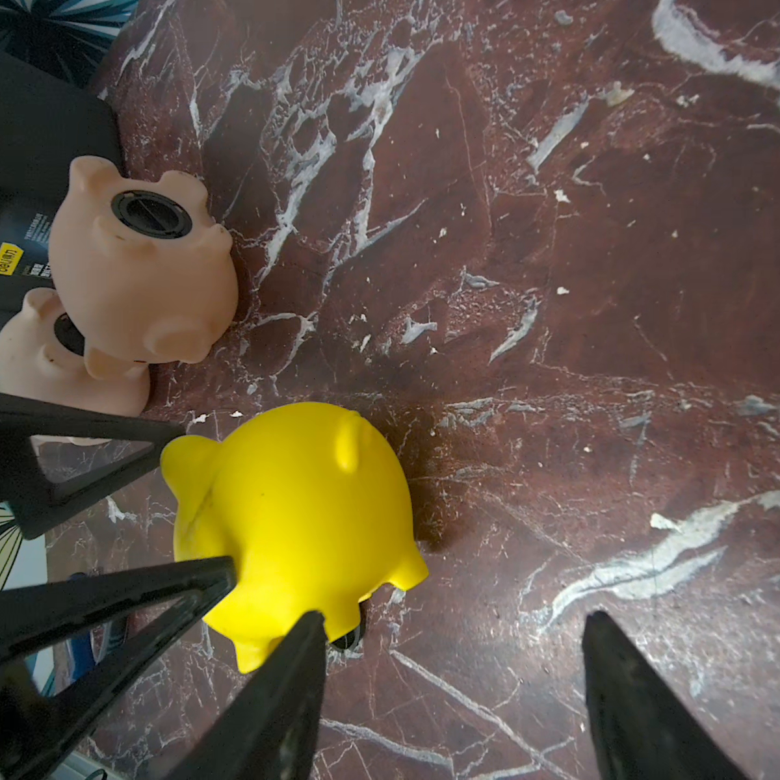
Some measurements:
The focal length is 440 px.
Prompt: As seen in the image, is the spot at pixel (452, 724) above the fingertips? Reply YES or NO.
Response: NO.

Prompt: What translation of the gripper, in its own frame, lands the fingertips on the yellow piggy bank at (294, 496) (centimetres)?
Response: Move 6 cm to the left, 3 cm down and 8 cm forward.

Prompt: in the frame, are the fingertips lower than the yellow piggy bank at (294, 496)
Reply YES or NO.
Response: YES.

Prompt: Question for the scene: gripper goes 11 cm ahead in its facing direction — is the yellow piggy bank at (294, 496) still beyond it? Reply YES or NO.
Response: NO

